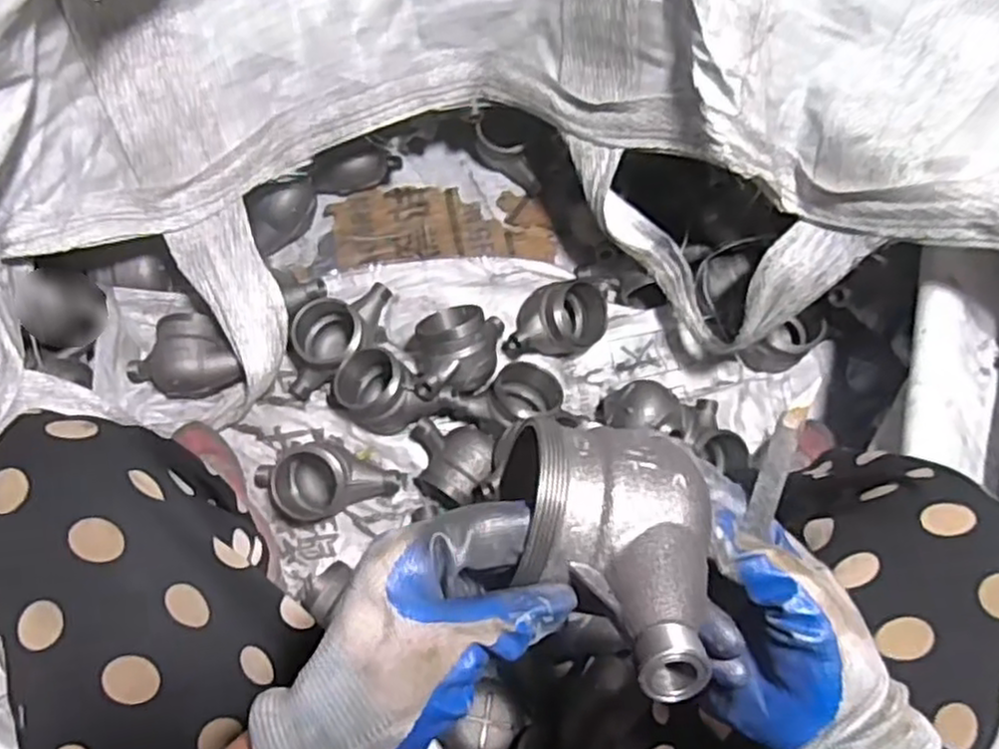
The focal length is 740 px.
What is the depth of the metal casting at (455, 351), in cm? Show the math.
Edges: (407, 350), (497, 350)
Actual size ~ 10.4 cm
Size in the image = 497 - 407 = 90 px
Distance from the camera = focal length * actual size / size in the image = 740 * 10.4 / 90 = 85.5 cm
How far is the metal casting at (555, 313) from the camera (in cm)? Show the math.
Edges: (516, 320), (607, 320)
Actual size ~ 11.0 cm
Size in the image = 607 - 516 = 91 px
Distance from the camera = focal length * actual size / size in the image = 740 * 11.0 / 91 = 89.5 cm
